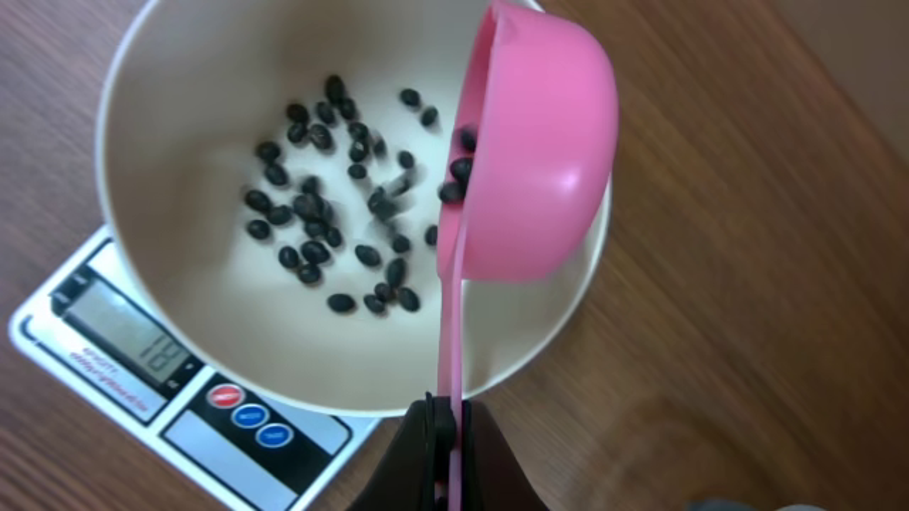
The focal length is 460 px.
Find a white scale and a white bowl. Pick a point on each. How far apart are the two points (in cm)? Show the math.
White scale: at (263, 452), depth ≈ 21.1 cm
White bowl: at (225, 57), depth ≈ 16.5 cm
Offset in the image plane ≈ 16.3 cm
Depth offset = 21.1 − 16.5 = 4.6 cm
Straight-line distance = √(offset in the image plane² + depth offset²) = √(16.3² + 4.6²) = 16.9 cm
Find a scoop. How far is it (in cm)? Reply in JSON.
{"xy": [537, 105], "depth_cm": 10.1}
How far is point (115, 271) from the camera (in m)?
0.200
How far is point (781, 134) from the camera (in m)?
0.335
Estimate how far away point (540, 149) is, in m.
0.101
